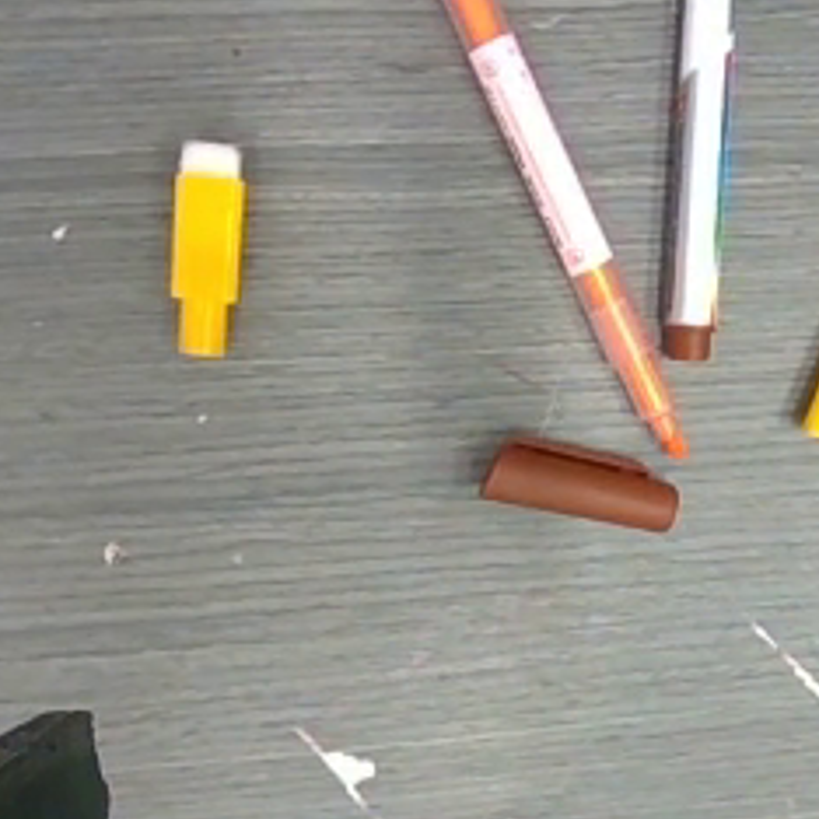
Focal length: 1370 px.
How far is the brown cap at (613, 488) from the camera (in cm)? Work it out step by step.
Physical size ≈ 4.0 cm
Edges: (496, 465), (678, 501)
Apparent size = √((678 − 496)² + (501 − 465)²) = 186 px
Depth = focal length × physical size / apparent size = 1370 × 4.0 / 186 = 29.5 cm
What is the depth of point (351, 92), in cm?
27.4
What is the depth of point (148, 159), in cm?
27.1
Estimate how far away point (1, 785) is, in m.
0.119
